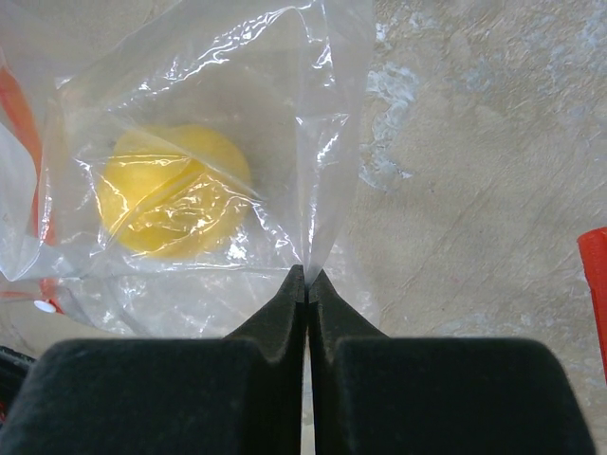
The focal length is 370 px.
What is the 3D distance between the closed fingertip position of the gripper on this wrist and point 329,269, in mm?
73

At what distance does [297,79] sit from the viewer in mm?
190

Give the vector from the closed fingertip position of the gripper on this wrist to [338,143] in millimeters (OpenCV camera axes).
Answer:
(16, -62, 44)

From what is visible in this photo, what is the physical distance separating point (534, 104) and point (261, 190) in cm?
14.1

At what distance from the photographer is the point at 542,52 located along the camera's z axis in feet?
0.48

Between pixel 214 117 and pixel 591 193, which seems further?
pixel 214 117

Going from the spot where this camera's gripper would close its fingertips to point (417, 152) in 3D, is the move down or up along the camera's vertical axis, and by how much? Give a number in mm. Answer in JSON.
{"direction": "up", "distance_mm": 55}

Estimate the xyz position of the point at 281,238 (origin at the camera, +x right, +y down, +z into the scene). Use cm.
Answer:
(-1.7, 0.3, 22.4)

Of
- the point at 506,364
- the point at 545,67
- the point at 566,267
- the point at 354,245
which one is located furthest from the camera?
the point at 354,245

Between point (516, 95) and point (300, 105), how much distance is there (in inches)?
3.96

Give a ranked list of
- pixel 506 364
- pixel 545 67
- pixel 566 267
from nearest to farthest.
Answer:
pixel 506 364, pixel 545 67, pixel 566 267

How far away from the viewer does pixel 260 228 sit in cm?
22.6

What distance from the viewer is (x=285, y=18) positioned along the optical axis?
0.587 ft

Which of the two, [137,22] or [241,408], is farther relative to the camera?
[137,22]

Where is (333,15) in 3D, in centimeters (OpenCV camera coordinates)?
(1.1, -10.1, 17.2)

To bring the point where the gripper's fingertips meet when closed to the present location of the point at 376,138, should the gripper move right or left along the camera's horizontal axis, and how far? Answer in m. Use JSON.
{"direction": "right", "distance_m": 0.034}

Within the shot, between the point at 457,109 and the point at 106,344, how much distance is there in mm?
170

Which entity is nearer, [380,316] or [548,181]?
[548,181]

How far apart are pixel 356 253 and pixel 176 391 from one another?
0.18 metres

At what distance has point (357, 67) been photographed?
0.581 feet

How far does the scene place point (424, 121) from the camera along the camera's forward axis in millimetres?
173

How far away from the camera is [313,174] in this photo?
0.665ft

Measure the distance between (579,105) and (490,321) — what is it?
4.26 inches

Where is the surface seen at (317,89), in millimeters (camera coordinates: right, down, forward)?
(4, -73, 189)

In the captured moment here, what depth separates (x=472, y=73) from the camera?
159 millimetres

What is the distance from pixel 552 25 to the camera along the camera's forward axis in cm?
14.3

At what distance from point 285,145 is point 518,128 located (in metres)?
0.11
